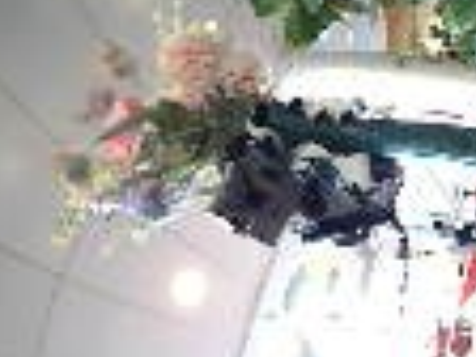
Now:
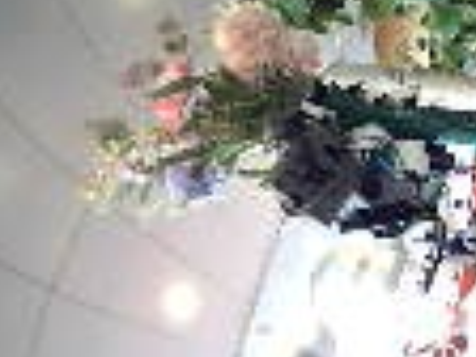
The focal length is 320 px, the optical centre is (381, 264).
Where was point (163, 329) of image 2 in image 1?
[172, 315]
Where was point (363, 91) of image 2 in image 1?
moved
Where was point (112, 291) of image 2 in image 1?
[121, 279]
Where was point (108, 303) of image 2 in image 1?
[116, 291]
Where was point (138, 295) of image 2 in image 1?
[146, 283]
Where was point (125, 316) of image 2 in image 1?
[133, 304]
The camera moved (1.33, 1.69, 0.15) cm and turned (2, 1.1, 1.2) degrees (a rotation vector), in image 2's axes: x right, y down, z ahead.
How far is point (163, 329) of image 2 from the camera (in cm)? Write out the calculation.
In image 1: (172, 315)
Lens distortion: too large to triangulate
Depth ≈ 184.1 cm
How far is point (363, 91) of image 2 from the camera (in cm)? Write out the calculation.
In image 1: it moved, so can't triangulate
Depth ≈ 31.2 cm
